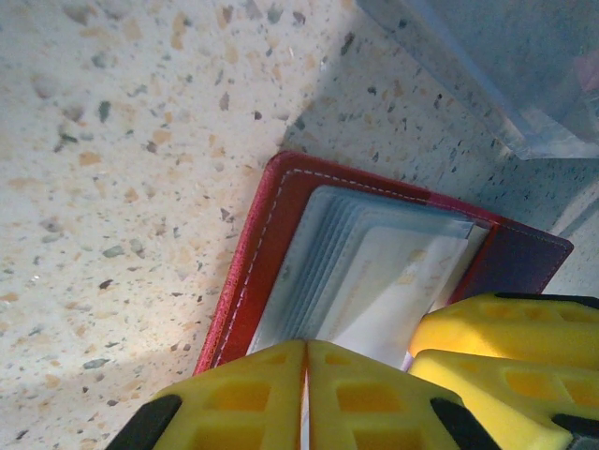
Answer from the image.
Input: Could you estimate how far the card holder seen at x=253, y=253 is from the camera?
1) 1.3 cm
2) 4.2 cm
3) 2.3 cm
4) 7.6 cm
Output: 4)
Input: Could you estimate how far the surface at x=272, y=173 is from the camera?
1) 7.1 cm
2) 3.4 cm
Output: 1)
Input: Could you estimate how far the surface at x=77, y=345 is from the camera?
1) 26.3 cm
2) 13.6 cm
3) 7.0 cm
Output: 3)
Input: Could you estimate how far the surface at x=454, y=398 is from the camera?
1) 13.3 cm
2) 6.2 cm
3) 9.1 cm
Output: 2)
